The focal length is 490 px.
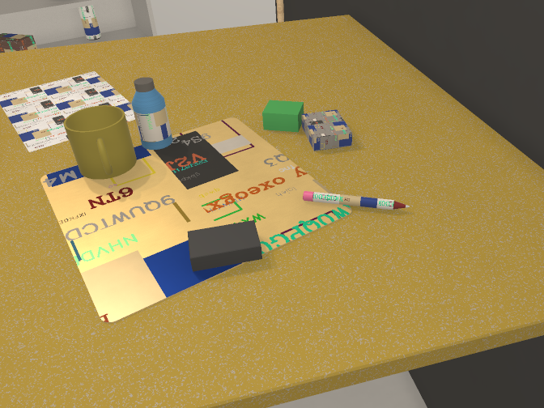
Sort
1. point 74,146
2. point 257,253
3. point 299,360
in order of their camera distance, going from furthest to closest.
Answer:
point 74,146 > point 257,253 > point 299,360

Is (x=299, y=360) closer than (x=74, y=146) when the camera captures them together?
Yes

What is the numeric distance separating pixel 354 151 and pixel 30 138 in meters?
0.575

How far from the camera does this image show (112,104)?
39.09 inches

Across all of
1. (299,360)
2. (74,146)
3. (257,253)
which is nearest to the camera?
(299,360)

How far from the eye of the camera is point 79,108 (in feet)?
3.233

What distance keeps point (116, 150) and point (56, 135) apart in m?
0.214

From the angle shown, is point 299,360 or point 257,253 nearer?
point 299,360

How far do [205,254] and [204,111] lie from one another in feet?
1.441

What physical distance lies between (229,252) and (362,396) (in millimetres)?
999

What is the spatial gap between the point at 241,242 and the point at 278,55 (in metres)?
0.705

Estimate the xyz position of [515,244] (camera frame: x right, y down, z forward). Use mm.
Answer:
(305, 50, 598)

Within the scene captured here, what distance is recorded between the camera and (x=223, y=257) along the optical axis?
58.8 cm

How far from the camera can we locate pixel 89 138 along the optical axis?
0.727 m

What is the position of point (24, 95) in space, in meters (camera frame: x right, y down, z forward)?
(-0.517, -0.226, 1.051)

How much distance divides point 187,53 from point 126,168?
1.764ft

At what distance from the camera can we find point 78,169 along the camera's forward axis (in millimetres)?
798

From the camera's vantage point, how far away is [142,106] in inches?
31.07

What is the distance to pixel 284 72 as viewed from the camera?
1.085 metres

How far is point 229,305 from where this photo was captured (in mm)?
548

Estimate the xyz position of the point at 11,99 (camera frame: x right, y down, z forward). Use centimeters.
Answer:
(-53.6, -21.4, 103.7)

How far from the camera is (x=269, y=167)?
30.29 inches
